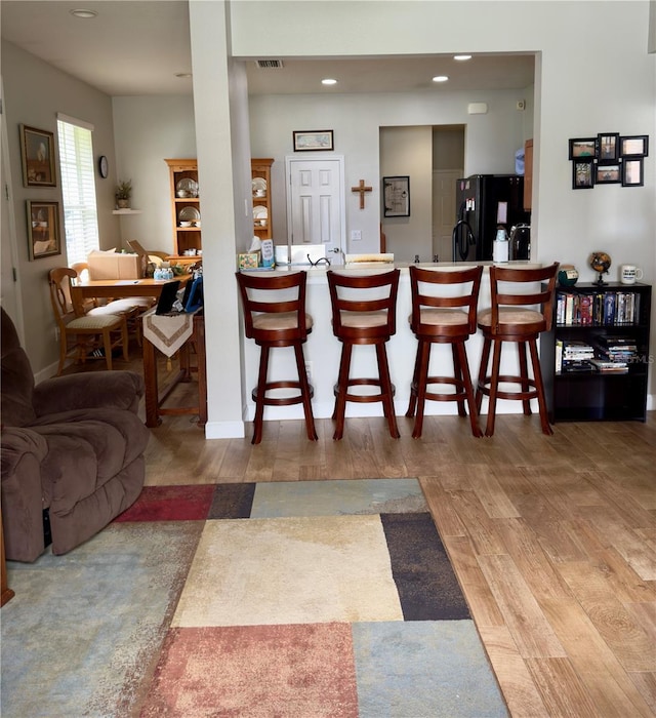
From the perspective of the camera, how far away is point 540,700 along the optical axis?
2113 millimetres

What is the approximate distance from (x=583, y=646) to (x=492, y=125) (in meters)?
7.11

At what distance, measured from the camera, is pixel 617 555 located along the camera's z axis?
117 inches

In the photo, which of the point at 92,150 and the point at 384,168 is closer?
the point at 92,150

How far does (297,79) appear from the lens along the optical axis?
7.49 m

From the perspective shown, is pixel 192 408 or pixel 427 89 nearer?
pixel 192 408

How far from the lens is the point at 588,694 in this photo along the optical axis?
84.0 inches

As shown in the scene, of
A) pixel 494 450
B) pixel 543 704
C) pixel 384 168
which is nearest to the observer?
pixel 543 704

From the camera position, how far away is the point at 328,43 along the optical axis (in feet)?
15.1

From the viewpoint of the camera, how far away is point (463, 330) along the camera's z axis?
447cm

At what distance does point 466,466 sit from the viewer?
403 centimetres

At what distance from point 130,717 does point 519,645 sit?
46.2 inches

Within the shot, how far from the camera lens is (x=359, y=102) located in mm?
8438

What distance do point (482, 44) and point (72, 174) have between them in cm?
440

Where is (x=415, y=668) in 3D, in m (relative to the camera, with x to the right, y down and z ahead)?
(0.26, 0.91, 2.26)

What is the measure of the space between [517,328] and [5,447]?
114 inches

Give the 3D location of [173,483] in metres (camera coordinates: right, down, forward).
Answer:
(-0.78, 0.63, 3.87)

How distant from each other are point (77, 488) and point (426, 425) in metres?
2.42

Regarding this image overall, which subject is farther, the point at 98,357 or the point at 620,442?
the point at 98,357

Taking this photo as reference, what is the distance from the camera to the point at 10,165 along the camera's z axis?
19.2 ft

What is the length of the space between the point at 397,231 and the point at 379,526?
7.09 m

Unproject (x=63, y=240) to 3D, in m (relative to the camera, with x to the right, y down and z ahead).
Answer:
(-2.41, -1.08, 6.96)

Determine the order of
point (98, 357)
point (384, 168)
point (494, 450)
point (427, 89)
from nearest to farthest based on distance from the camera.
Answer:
point (494, 450) → point (98, 357) → point (427, 89) → point (384, 168)
